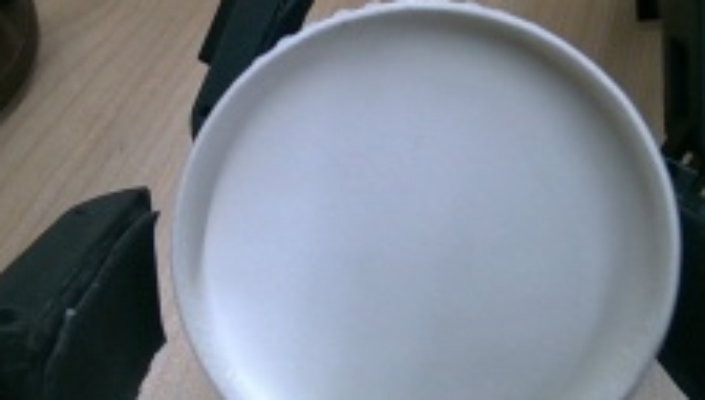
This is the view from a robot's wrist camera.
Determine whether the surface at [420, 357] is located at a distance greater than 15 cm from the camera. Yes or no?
no

